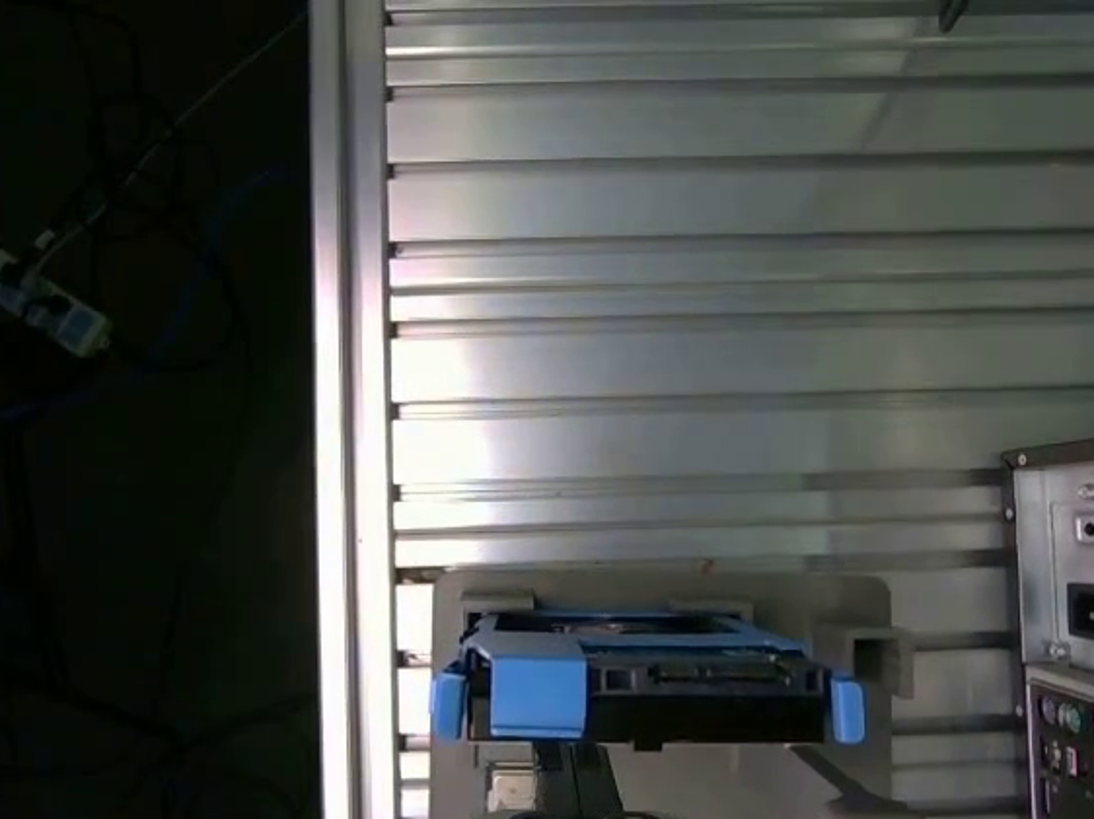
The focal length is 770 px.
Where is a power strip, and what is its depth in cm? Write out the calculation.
Position in the image: (34, 300)
Edges: (26, 324), (51, 285)
Size in pixels = √((51 - 26)² + (324 - 285)²) = 46 px
Actual size ≈ 7.2 cm
Depth = focal length · actual size / size in pixels = 770 · 7.2 / 46 = 120.5 cm
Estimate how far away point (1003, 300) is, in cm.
37.9
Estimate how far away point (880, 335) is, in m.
0.377
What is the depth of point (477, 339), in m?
0.376
